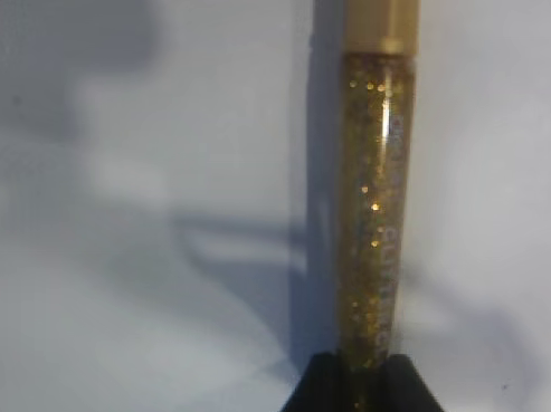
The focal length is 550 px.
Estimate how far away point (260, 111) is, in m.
0.109
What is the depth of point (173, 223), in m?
0.114
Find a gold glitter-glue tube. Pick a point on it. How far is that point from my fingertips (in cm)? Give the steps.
Where the fingertips would meet: at (360, 394), depth ~ 12.0 cm
Gold glitter-glue tube: at (380, 27), depth ~ 9.5 cm
Forward = object depth - fingertip depth = 9.5 - 12.0 = -2.5 cm
Right of the fingertips ~ 0.3 cm
Down from the fingertips ~ -7.0 cm
Distance = sqrt(forward**2 + right**2 + down**2) = sqrt((-2.5)**2 + 0.3**2 + (-7.0)**2) = 7.4 cm
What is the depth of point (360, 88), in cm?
9.7
